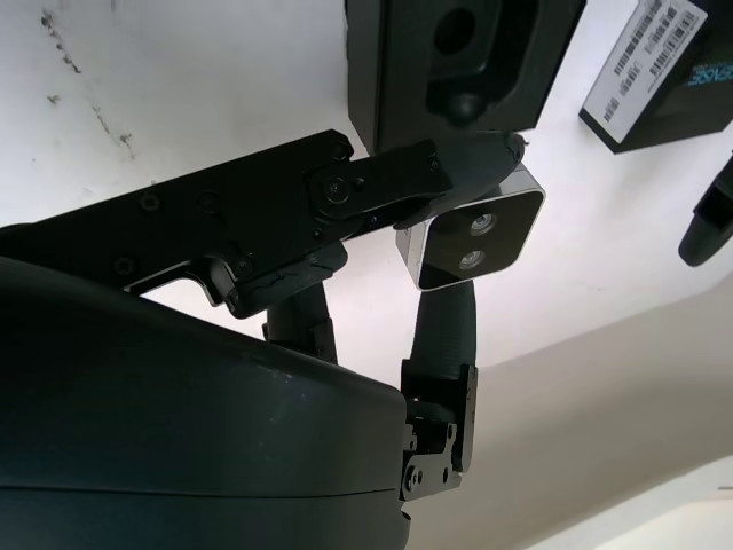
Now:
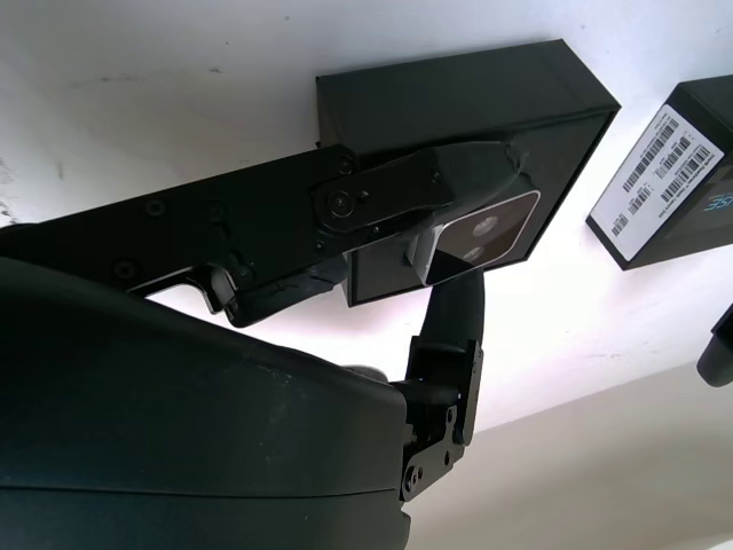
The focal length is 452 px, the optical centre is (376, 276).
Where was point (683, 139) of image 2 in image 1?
[670, 9]
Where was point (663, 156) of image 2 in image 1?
[652, 31]
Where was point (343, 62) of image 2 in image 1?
out of view
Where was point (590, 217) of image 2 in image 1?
[583, 109]
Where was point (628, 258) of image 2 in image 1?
[619, 140]
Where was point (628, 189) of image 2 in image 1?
[618, 72]
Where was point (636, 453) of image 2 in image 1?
[621, 393]
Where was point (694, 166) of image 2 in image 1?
[680, 34]
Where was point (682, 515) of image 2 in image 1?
[663, 447]
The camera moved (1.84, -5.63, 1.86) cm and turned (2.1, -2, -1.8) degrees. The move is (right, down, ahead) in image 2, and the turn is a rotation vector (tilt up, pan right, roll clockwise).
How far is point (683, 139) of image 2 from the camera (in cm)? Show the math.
In image 1: (670, 9)
Lens distortion: small
Corrected for the turn = (670, 9) rotated by (-2.1, 2, 1.8) degrees = (695, 34)
Disparity in y = 34 − 139 = -105 px
Pixels from centre = 34 − 276 = -242 px
Depth = (focal length × move down − pixels from centre × move ahead) ÷ disparity = (452 × (-5.63) − (-242) × 1.86) ÷ (-105) = (-2544.76 − (-450.12)) ÷ (-105) = -2094.64 ÷ (-105) = 19.9 cm
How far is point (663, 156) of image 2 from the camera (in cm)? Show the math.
In image 1: (652, 31)
Lens distortion: small
Corrected for the turn = (652, 31) rotated by (-2.1, 2, 1.8) degrees = (676, 56)
Disparity in y = 56 − 156 = -100 px
Pixels from centre = 56 − 276 = -220 px
Depth = (focal length × move down − pixels from centre × move ahead) ÷ disparity = (452 × (-5.63) − (-220) × 1.86) ÷ (-100) = (-2544.76 − (-409.2)) ÷ (-100) = -2135.56 ÷ (-100) = 21.4 cm
